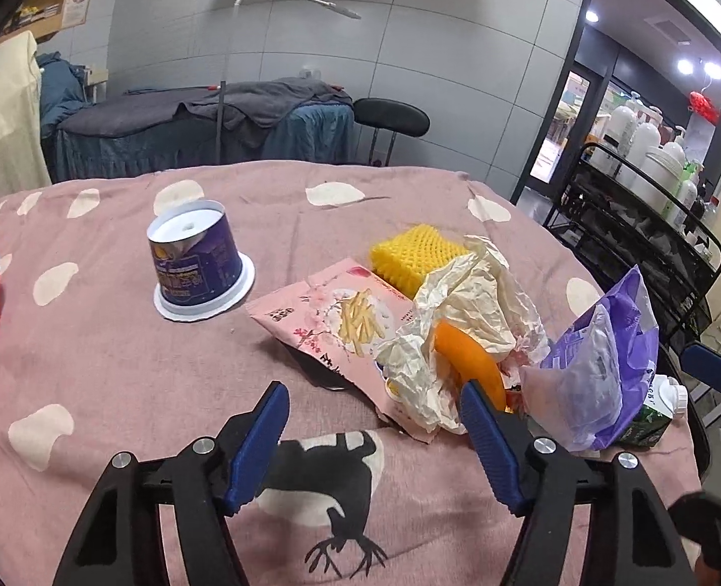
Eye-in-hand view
pixel (241, 130) minus the purple plastic bag near (602, 370) depth	572 mm.
how much farther the pink spotted bed cover near (123, 370) is than pixel (172, 517)	63 mm.
foreground pick, pixel (293, 63) vs the pink snack bag near (345, 325)	The pink snack bag near (345, 325).
est. distance the purple plastic bag near (602, 370) to the pink snack bag near (345, 325)	154 mm.
depth of pixel (540, 144)	1016 mm.
extra depth of pixel (391, 95) over pixel (287, 551)	1018 mm.
